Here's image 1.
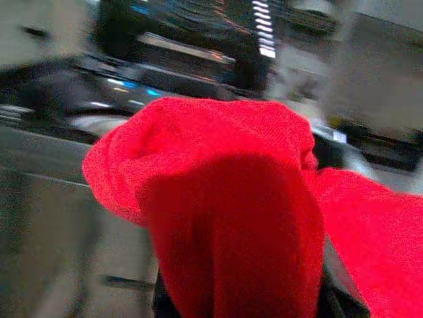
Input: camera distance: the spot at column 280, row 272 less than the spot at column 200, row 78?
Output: Yep.
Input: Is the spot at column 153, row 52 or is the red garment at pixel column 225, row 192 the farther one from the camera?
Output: Looks like the spot at column 153, row 52.
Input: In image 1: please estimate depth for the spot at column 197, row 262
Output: 2.4 inches or so.
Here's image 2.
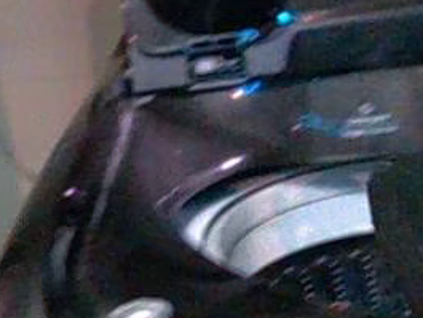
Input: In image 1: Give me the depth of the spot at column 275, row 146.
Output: About 2.4 inches from the camera.
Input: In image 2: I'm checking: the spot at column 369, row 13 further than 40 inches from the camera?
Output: Nope.
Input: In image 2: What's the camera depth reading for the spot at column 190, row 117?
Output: Maybe 21.6 inches.
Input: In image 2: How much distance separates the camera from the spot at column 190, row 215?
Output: 20.6 inches or so.
